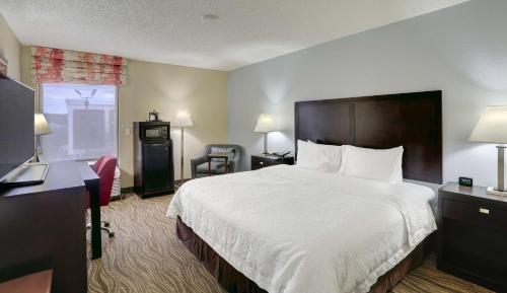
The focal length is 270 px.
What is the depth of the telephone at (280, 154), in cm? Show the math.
Edges: (270, 155), (290, 152)
Physical span parallel to the image plane ≈ 33.2 cm
Apparent span = sqrt((290 - 270)^2 + (155 - 152)^2) = 20 px
Distance from the camera = focal length * physical span / apparent span = 270 * 33.2 / 20 = 448.2 cm
